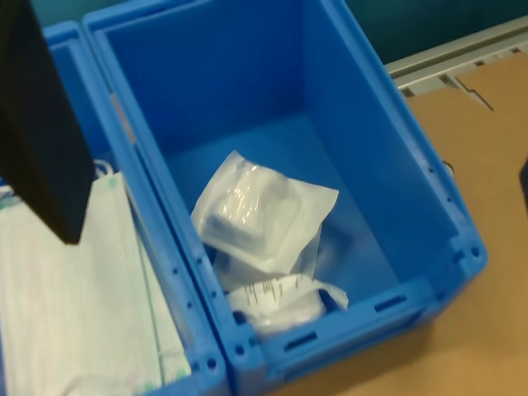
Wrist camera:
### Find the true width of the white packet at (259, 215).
about 79 mm

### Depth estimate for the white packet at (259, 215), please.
about 405 mm

